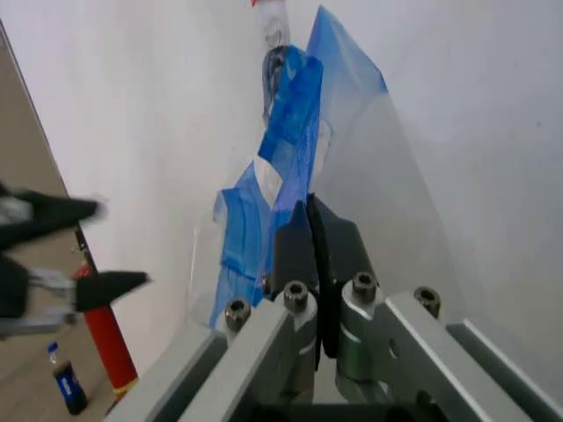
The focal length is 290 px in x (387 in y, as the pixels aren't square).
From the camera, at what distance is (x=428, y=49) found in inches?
12.11

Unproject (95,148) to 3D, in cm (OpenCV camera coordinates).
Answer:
(-45.7, -12.3, 70.5)

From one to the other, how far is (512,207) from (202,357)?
36.2 cm

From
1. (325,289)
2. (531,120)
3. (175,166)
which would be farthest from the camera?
(175,166)

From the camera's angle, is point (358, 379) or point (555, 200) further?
point (555, 200)

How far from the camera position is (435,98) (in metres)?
0.318

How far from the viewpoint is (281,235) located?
0.119 metres

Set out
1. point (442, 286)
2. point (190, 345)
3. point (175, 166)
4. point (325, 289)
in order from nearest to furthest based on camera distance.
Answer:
1. point (190, 345)
2. point (325, 289)
3. point (442, 286)
4. point (175, 166)

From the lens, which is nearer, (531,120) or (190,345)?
(190,345)

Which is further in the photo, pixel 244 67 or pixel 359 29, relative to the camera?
pixel 244 67

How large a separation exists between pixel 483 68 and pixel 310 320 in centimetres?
31.5

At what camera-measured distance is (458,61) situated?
29.7cm

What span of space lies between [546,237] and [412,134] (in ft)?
0.521

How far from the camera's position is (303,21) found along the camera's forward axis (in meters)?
0.361

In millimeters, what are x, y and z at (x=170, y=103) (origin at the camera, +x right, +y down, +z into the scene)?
(-202, -154, 530)

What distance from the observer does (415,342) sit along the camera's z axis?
6.8cm

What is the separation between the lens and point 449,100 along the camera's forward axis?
1.020 feet

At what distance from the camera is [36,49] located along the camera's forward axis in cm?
70.8

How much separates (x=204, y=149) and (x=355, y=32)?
0.299 m

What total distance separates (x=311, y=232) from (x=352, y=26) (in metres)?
0.284

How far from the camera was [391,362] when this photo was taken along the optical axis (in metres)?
0.079

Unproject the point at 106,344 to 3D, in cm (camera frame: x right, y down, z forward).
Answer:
(-60.7, 34.6, 99.8)

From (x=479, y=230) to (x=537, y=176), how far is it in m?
0.067
